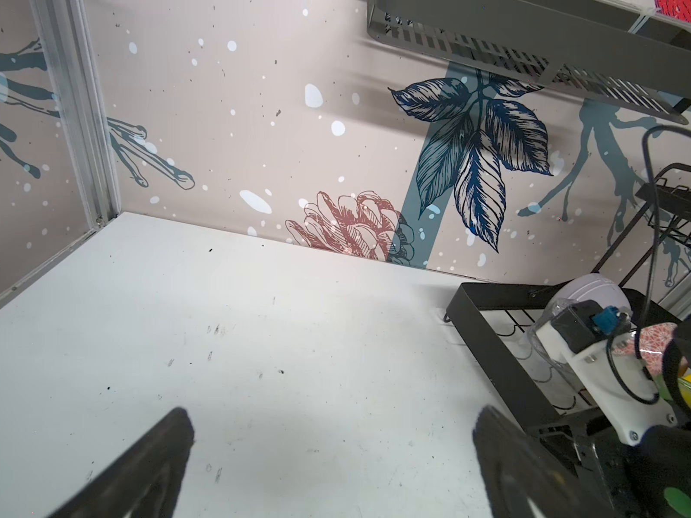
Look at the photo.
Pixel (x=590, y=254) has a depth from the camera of 64.0 cm.
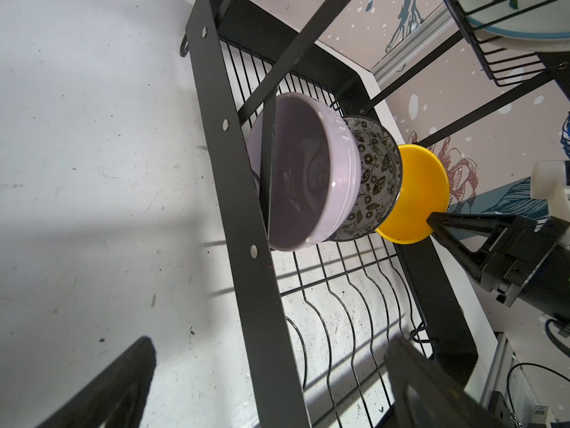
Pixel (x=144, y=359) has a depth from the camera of 8.6 cm.
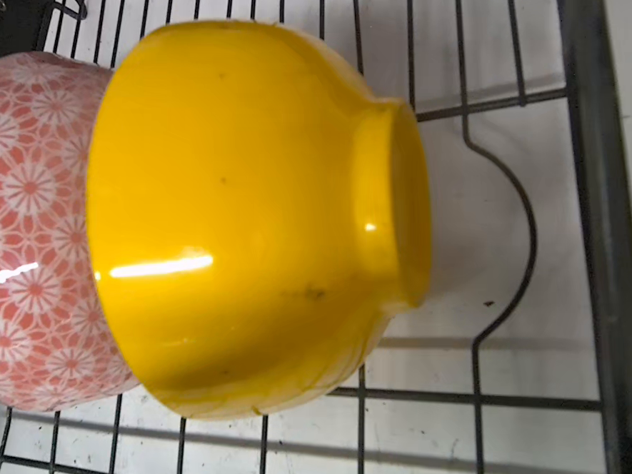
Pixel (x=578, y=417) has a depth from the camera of 15.7 cm.
